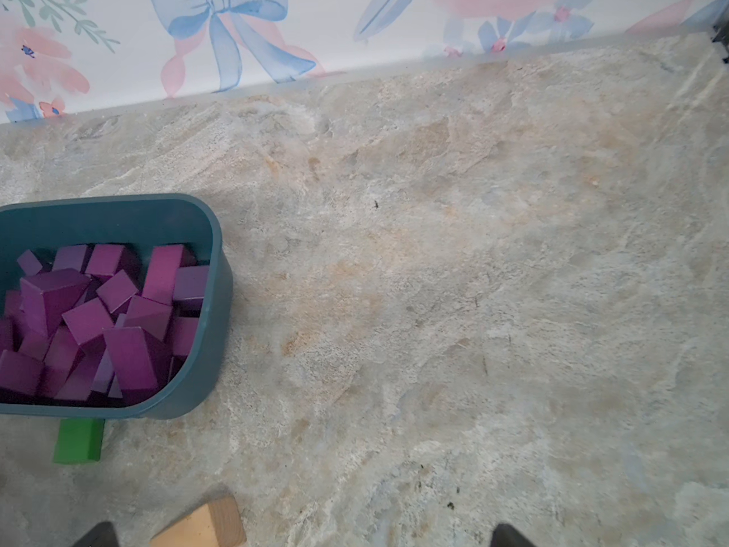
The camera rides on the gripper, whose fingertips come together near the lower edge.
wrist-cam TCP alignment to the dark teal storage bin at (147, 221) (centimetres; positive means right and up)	[-14, 2]
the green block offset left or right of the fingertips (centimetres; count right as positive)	-18
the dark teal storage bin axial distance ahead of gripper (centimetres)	25
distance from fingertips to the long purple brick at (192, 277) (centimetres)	25
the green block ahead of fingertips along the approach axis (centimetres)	17
